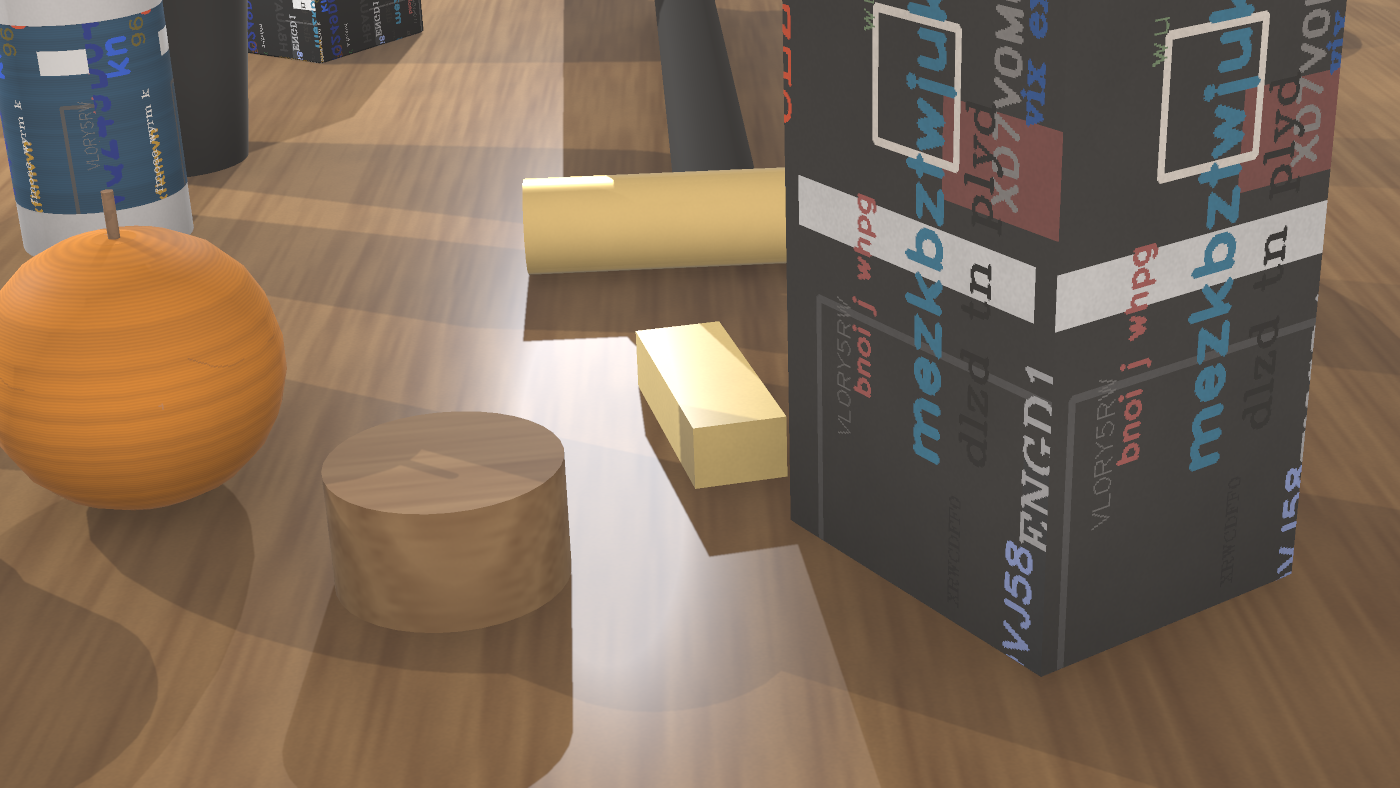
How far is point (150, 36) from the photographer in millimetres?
571

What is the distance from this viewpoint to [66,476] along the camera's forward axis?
1.324 ft

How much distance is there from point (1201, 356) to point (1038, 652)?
60mm

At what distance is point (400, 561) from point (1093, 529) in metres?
0.13

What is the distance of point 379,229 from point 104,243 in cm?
19.4

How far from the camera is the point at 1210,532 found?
36.5 cm

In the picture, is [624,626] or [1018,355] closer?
[1018,355]

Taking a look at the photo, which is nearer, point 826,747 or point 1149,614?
point 826,747

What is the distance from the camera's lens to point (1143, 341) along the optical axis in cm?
33.8

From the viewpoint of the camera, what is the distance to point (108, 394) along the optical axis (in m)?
0.39

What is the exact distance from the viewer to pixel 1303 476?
42.4cm

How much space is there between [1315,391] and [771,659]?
0.17 meters

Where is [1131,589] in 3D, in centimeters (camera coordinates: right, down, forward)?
(7.8, 3.5, 35.8)

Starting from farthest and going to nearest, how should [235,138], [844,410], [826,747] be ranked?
1. [235,138]
2. [844,410]
3. [826,747]

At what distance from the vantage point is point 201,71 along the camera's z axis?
0.65 m

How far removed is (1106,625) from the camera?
357 millimetres

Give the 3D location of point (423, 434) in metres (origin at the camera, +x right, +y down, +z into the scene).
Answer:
(-0.056, 0.008, 0.398)
